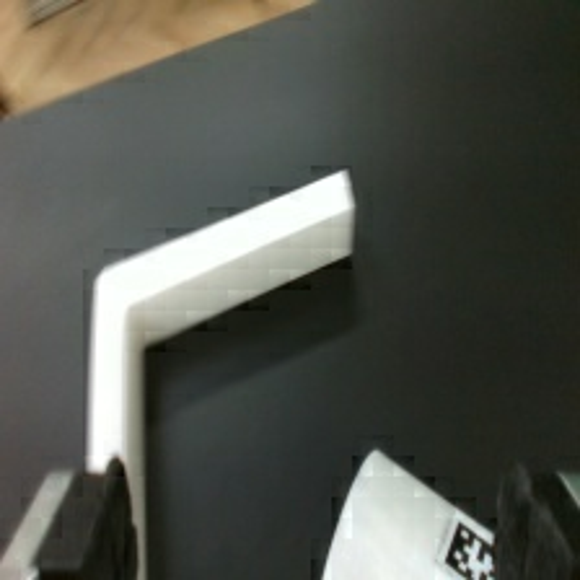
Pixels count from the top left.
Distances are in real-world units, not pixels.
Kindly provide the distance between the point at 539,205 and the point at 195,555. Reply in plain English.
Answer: Looks like 27.2 centimetres.
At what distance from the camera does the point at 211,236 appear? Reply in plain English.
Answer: Roughly 27.6 centimetres.
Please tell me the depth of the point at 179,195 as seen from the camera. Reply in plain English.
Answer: Its depth is about 33.0 centimetres.
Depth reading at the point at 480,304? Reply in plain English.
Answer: I'd say 27.8 centimetres.
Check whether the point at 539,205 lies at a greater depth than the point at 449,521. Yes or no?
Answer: Yes.
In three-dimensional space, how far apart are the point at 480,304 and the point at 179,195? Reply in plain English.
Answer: Somewhere around 22.9 centimetres.
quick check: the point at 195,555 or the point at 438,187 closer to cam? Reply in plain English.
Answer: The point at 195,555 is nearer the lens.
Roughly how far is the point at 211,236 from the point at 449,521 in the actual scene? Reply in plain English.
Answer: It comes to 17.4 centimetres.
